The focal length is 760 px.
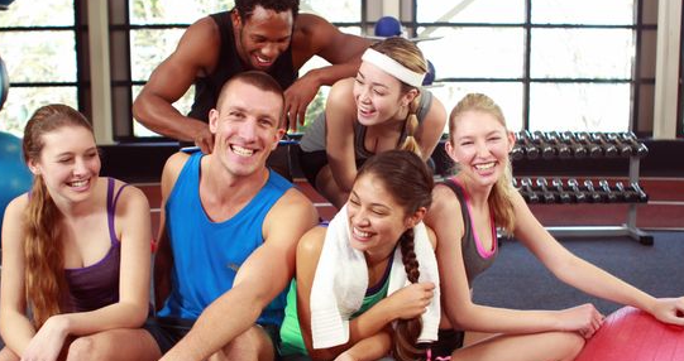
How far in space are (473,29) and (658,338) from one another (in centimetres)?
693

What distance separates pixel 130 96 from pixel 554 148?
4964 millimetres

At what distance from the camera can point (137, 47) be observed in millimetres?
8319

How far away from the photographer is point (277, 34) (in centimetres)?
258

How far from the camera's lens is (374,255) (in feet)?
6.47

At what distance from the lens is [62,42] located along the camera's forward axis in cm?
822

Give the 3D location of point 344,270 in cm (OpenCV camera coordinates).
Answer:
(1, 23, 189)

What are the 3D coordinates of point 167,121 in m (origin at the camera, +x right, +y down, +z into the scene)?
(-0.59, -0.20, 2.55)

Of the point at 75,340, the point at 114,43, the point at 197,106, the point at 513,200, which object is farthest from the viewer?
the point at 114,43

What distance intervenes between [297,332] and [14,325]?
73 cm

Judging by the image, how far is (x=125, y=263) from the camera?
2017 millimetres

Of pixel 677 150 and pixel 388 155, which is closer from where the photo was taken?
pixel 388 155

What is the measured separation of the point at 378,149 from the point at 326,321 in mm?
903

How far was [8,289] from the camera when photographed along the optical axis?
200cm

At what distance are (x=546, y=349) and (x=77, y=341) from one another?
1243mm

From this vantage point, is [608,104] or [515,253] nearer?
[515,253]

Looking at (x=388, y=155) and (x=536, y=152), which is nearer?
(x=388, y=155)

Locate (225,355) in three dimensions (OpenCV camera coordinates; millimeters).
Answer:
(-274, 413, 1785)

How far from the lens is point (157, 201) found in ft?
24.2

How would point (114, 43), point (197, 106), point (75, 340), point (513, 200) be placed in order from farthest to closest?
point (114, 43) → point (197, 106) → point (513, 200) → point (75, 340)

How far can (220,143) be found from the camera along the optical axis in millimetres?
2082

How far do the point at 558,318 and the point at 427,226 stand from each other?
0.46m

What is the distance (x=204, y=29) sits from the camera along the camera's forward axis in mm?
2845
